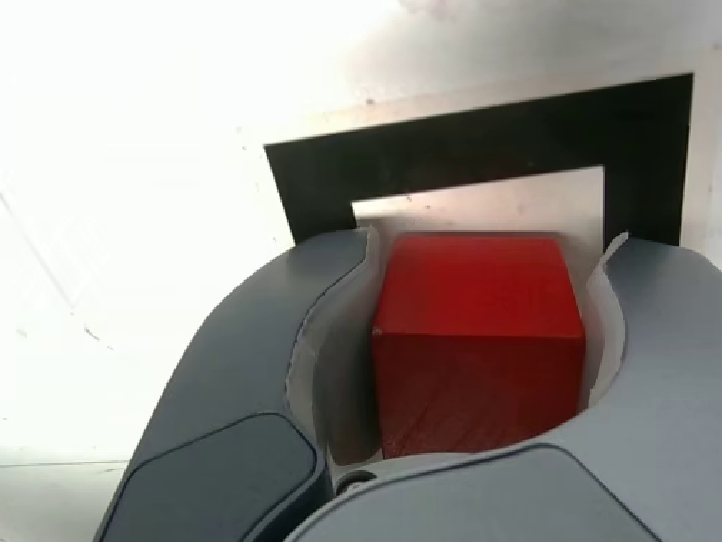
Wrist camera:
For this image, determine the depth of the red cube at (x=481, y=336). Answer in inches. 4.1 in, roughly.
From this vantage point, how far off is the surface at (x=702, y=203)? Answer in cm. It's about 13.1 cm away.
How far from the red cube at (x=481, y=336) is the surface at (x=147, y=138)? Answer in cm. ~9.7 cm
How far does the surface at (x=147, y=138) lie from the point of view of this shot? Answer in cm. The depth is 14.2 cm.
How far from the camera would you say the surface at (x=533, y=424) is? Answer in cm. Close to 11.1 cm.
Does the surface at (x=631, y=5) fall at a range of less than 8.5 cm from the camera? Nope
